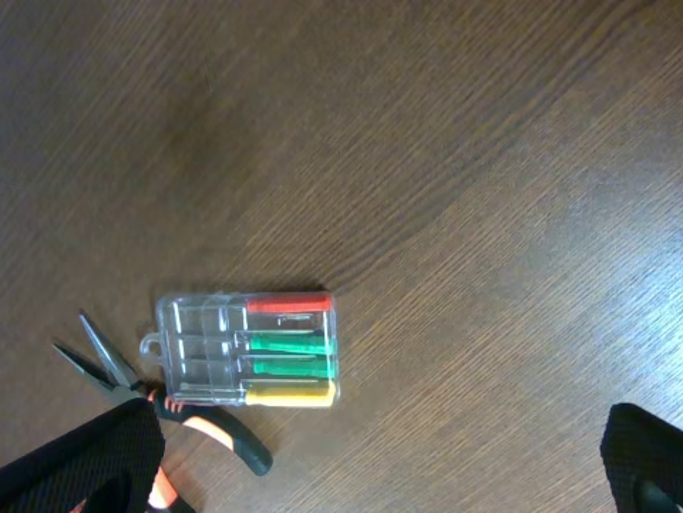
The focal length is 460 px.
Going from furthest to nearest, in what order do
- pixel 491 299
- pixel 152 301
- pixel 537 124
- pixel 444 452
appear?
pixel 152 301 → pixel 444 452 → pixel 491 299 → pixel 537 124

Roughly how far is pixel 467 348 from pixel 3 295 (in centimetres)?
32.0

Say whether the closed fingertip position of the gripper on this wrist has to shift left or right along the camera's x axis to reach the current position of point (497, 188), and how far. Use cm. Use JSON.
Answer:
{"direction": "right", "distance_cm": 8.3}

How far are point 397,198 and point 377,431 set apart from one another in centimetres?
15.1

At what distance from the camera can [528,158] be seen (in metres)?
0.255

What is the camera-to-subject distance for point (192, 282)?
1.018ft

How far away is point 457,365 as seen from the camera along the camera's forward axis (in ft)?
0.930

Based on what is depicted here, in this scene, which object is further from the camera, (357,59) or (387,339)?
(387,339)

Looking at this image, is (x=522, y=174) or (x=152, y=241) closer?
(x=522, y=174)

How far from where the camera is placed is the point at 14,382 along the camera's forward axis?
352 millimetres

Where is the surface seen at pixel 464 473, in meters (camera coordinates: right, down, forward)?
(0.081, 0.142, 0.295)

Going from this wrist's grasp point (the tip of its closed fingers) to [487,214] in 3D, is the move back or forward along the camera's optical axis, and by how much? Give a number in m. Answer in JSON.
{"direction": "forward", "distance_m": 0.170}

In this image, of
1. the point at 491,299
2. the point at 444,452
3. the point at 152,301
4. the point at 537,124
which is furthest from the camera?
the point at 152,301

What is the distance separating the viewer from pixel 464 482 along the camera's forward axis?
0.296 meters

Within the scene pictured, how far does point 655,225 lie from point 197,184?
0.275 meters

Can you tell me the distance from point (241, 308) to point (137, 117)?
0.136 meters

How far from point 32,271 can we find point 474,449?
1.052ft

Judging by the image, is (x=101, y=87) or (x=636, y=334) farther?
(x=101, y=87)

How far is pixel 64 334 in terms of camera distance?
0.336m

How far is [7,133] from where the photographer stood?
0.319 metres

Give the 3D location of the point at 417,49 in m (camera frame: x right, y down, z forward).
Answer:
(0.044, -0.118, 0.258)

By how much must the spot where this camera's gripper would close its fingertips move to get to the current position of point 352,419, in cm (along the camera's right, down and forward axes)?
(-0.1, 7.3, 20.9)

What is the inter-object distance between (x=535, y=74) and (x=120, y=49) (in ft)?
0.818

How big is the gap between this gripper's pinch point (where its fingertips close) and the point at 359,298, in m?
0.195

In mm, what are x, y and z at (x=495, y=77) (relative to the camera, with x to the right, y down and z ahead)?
(87, -100, 252)

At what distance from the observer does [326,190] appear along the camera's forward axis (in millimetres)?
282

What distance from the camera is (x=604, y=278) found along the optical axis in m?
0.257
